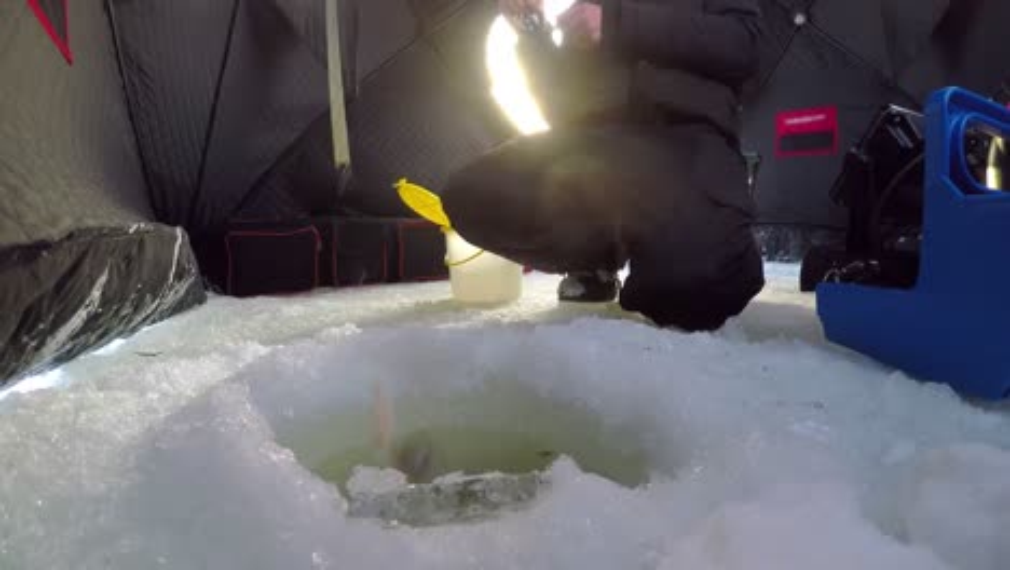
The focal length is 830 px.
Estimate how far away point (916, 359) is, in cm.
82.9
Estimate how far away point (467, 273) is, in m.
1.374
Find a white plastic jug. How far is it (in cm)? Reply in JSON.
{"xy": [480, 273], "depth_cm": 137.0}
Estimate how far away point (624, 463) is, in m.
0.663
